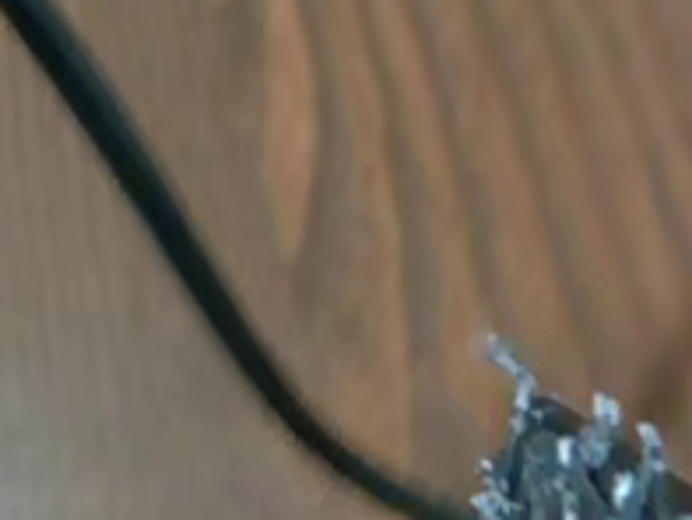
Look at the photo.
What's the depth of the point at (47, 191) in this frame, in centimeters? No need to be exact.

The depth is 23 cm.

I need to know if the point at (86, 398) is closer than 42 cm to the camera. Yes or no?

yes

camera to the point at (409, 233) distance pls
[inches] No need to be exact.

Close to 9 in.

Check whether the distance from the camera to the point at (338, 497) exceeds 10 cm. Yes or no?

yes

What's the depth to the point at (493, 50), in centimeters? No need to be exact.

The depth is 24 cm.

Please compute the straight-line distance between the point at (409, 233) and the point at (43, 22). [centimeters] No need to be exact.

Around 9 cm, point to point.

